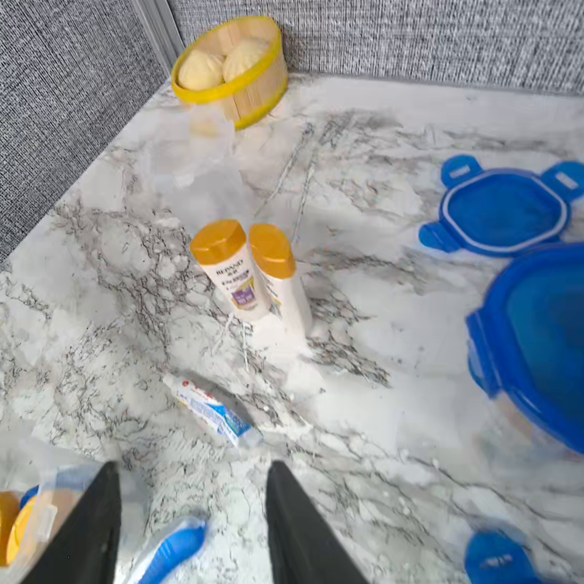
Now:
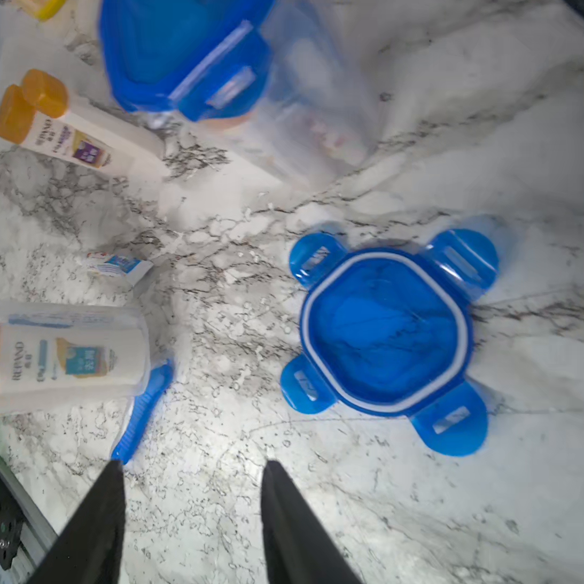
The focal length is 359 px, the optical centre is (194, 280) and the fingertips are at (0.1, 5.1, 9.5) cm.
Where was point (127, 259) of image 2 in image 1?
[238, 417]
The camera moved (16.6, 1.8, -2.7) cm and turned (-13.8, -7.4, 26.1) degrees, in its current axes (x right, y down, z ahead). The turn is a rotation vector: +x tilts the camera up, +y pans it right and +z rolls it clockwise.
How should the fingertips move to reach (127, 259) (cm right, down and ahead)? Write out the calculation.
Match in image 1: (238, 417)
Lens distortion: small
With the camera's turn undone = (238, 417) rotated by (13.8, 7.4, -26.1) degrees = (317, 288)
Disparity in x = 317 - 127 = 190 px
Pixels from centre = 317 - 194 = 123 px
Depth = (focal length * move right - pixels from centre * move ahead) / disparity = (359 * 16.6 - 123 * (-2.7)) / 190 = (5959.4 - (-332.1)) / 190 = 6291.5 / 190 = 33.1 cm
Right of the camera: about -6.1 cm
Down from the camera: about -1.8 cm
Offset = (right, down, depth) - fingertips = (-6.1, -1.8, 33.1) - (0.1, 5.1, 9.5) = (-6.2, -6.9, 23.6) cm
Between the fingers? no
